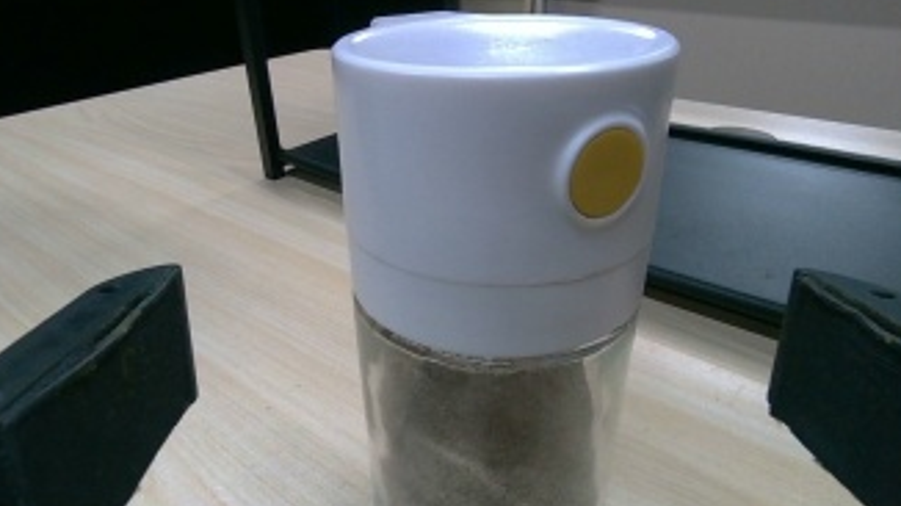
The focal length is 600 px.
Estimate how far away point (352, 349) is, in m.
0.248
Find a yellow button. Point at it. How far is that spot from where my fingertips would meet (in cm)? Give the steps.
Where the fingertips would meet: pixel (469, 278), depth ≈ 11.2 cm
Yellow button: pixel (606, 170), depth ≈ 9.7 cm
Ahead = object depth - fingertip depth = 9.7 - 11.2 = -1.5 cm
Right of the fingertips ≈ 2.1 cm
Down from the fingertips ≈ -1.8 cm
Distance = √(ahead² + right² + down²) = √((-1.5)² + 2.1² + (-1.8)²) = 3.1 cm
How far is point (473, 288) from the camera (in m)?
0.107
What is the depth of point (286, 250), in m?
0.321
